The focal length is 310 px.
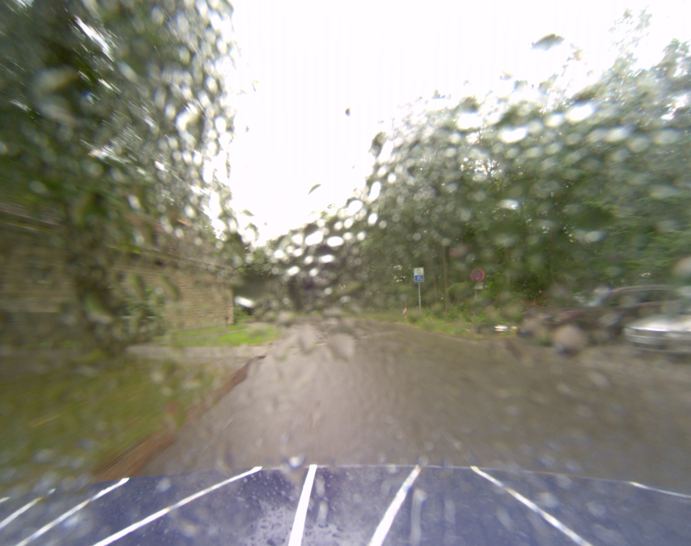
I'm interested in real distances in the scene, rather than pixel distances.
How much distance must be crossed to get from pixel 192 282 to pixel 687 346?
2265 centimetres

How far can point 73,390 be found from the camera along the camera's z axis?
4.65m

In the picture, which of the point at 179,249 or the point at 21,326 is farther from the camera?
the point at 179,249

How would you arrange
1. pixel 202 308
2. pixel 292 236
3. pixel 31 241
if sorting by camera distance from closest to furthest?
1. pixel 31 241
2. pixel 202 308
3. pixel 292 236

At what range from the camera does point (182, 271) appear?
2005 cm

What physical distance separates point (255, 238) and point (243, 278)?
31.3ft

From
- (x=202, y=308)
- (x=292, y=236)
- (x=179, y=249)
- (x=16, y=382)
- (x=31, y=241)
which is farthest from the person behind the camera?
(x=292, y=236)

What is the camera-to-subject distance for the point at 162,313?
17084 mm

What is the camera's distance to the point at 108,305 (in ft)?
19.0

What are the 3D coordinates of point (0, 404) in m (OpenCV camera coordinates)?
(-5.00, 1.87, 3.84)

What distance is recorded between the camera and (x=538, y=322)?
34.0 feet

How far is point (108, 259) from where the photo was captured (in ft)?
19.0

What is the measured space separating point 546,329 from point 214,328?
20.1 m

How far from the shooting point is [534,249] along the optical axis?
2047cm

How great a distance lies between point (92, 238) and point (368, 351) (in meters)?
8.36

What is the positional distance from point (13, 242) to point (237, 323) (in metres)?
19.1

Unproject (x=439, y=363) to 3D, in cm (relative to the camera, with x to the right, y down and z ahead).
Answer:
(244, 243, 848)

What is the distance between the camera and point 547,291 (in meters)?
26.8

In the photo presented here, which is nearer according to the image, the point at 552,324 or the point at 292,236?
the point at 552,324

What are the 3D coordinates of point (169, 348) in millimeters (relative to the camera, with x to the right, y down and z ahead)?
(-6717, 2824, 10979)

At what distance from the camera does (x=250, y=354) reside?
11.0 metres

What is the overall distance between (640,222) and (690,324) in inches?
580

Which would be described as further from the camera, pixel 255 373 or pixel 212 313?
pixel 212 313
